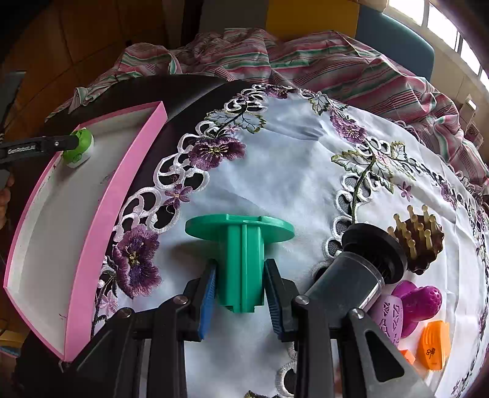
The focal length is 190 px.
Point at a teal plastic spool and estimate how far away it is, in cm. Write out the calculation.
Location: (241, 244)
Edge pixels: (235, 313), (240, 215)
Size in the image = sqrt((240 - 235)^2 + (313 - 215)^2) = 98 px
True size ≈ 5.6 cm
Distance = focal length * true size / size in the image = 190 * 5.6 / 98 = 10.9 cm
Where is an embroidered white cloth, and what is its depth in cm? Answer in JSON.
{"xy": [290, 171], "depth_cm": 18.1}
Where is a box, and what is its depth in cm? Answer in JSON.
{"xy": [122, 196], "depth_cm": 15.3}
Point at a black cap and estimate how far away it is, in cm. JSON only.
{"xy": [393, 256], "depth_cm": 8.6}
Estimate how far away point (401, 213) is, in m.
0.161
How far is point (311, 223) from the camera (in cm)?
15.4
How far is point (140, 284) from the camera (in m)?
0.123
